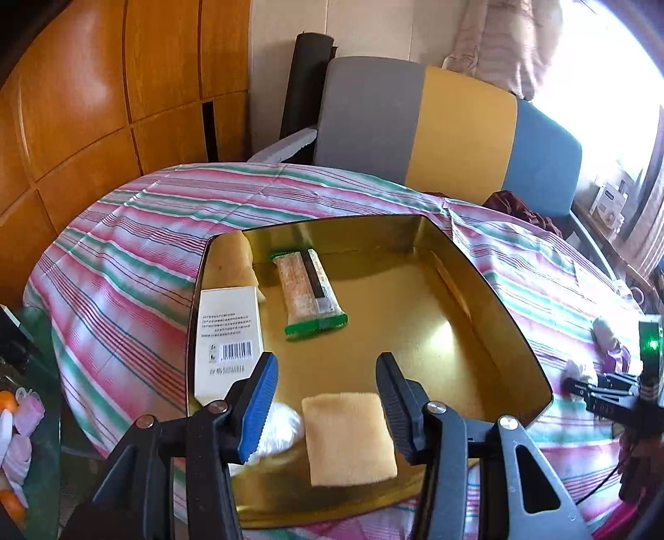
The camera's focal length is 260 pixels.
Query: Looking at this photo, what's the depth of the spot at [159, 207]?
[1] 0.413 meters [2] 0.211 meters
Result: 1
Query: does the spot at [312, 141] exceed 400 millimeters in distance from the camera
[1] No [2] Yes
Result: 2
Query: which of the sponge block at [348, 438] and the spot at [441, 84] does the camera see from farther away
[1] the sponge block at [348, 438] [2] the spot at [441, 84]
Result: 2
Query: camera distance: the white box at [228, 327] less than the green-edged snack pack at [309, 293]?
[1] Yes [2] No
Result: 1
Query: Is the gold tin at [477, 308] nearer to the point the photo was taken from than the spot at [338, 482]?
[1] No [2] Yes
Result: 1
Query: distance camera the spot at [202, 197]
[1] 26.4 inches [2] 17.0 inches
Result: 2
